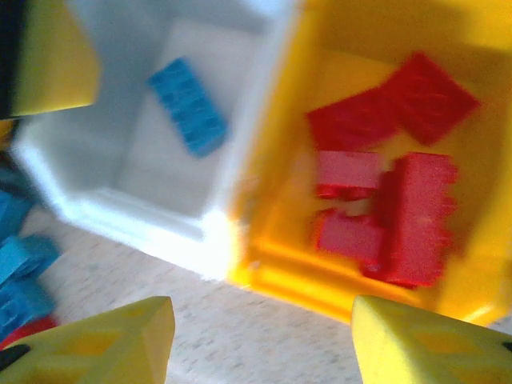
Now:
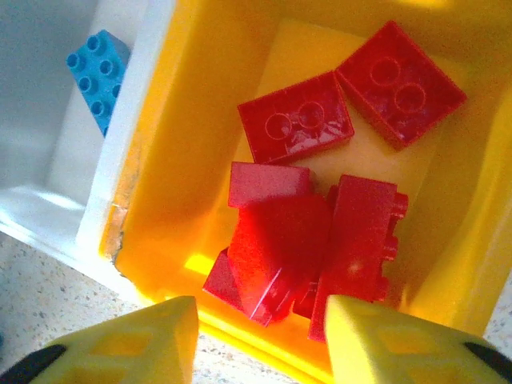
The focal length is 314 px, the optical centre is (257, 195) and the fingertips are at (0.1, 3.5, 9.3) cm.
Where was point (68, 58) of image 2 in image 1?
[150, 77]
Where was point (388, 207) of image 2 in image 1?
[444, 174]
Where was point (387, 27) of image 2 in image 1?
[417, 56]
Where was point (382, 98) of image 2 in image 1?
[416, 105]
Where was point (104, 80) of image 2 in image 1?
[184, 95]
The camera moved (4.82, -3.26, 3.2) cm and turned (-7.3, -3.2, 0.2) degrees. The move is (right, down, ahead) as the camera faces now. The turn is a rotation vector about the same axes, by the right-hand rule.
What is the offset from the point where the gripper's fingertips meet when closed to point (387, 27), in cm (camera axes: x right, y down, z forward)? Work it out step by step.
Same point in image 1: (417, 56)
Lens distortion: small
Without the rotation = (417, 56) rotated by (7.3, 3.2, -0.2) degrees = (452, -1)
Parallax in x = 452 - 387 = 65 px
Pixels from centre = 452 - 257 = 195 px
Depth = (focal length * move right - pixels from centre * move ahead) / parallax = (314 * 4.82 - 195 * 3.2) / 65 = (1513.48 - 624) / 65 = 889.48 / 65 = 13.7 cm
Right of the camera = (x - centre x) * depth / focal length = (387 - 257) * 13.7 / 314 = 5.7 cm
Down from the camera = (y - centre y) * depth / focal length = (27 - 195) * 13.7 / 314 = -7.3 cm
From the fingertips = (right, down, depth) - fingertips = (5.7, -7.3, 13.7) - (0.1, 3.5, 9.3) = (5.6, -10.8, 4.4) cm
Would closing now pinch that exact spot? no
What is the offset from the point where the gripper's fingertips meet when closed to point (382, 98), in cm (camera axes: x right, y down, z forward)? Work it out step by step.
Same point in image 1: (416, 105)
Lens distortion: small
Without the rotation = (416, 105) rotated by (7.3, 3.2, -0.2) degrees = (447, 55)
Parallax in x = 447 - 382 = 65 px
Pixels from centre = 447 - 257 = 190 px
Depth = (focal length * move right - pixels from centre * move ahead) / parallax = (314 * 4.82 - 190 * 3.2) / 65 = (1513.48 - 608) / 65 = 905.48 / 65 = 13.9 cm
Right of the camera = (x - centre x) * depth / focal length = (382 - 257) * 13.9 / 314 = 5.5 cm
Down from the camera = (y - centre y) * depth / focal length = (98 - 195) * 13.9 / 314 = -4.3 cm
From the fingertips = (right, down, depth) - fingertips = (5.5, -4.3, 13.9) - (0.1, 3.5, 9.3) = (5.4, -7.8, 4.6) cm
Would closing now pinch that exact spot? no
